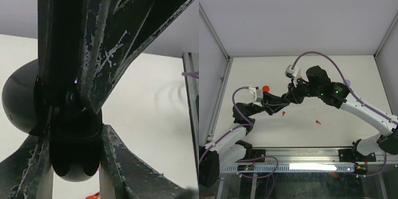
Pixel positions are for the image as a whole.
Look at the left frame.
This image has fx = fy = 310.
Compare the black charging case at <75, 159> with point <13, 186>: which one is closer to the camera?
Point <13, 186>
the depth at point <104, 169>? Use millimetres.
Roughly 109 millimetres
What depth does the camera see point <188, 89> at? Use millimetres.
Roughly 686 millimetres
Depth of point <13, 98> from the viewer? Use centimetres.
Roughly 11.6 centimetres
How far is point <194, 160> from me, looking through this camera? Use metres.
Roughly 0.516 metres
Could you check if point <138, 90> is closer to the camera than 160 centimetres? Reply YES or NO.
YES
